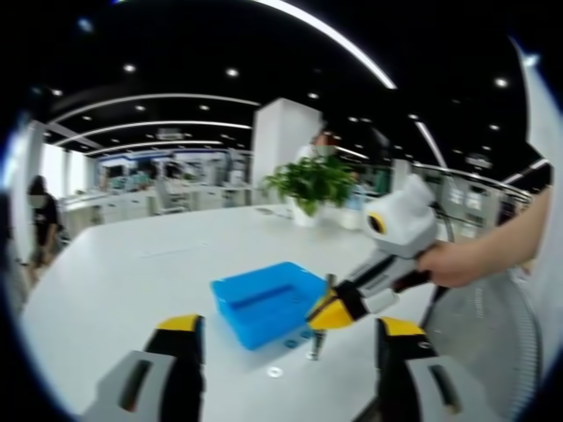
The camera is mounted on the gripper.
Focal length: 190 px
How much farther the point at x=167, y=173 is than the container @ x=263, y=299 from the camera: 3.76 m.
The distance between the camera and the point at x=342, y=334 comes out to 0.25 m.
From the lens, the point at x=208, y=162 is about 4.72 m away.
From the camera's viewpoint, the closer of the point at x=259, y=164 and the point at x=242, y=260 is the point at x=242, y=260.
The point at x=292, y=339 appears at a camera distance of 0.24 m.
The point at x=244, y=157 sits 5.07 m from the camera.
